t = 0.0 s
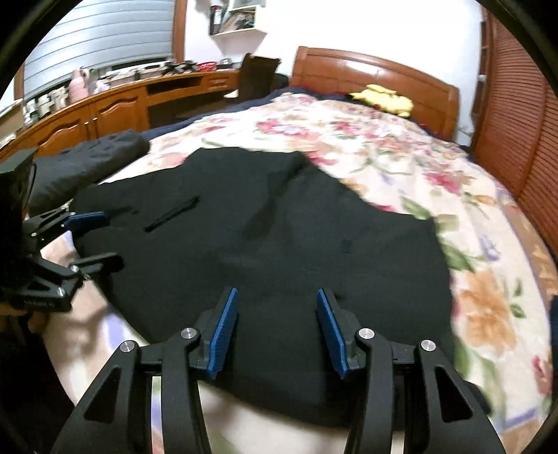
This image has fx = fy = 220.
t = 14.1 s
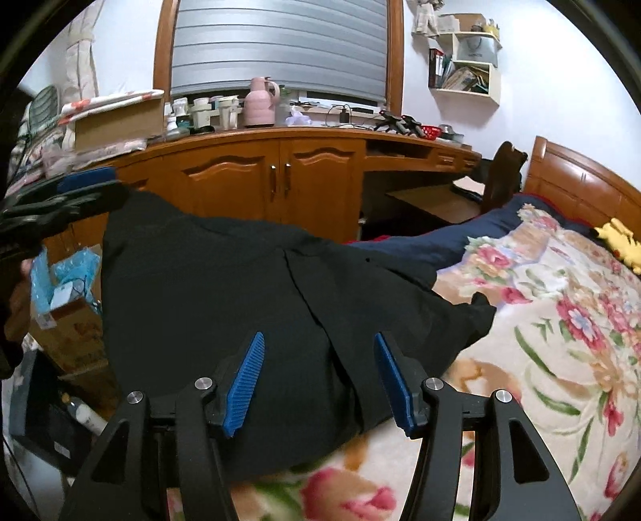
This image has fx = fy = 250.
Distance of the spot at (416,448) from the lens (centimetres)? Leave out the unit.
13.6

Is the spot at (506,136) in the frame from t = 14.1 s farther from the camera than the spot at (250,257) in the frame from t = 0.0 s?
Yes

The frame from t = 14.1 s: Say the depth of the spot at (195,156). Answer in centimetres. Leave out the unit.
69.4

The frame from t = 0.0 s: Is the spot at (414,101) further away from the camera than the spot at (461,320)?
Yes

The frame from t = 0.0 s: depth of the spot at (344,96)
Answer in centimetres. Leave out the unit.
126.7

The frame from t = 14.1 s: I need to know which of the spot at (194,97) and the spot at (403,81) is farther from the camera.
spot at (403,81)

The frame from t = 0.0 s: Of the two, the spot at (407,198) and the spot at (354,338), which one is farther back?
spot at (407,198)

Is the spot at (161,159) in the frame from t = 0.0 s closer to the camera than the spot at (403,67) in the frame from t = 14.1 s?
Yes

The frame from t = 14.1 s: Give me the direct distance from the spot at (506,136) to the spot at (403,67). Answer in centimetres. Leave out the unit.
86.8

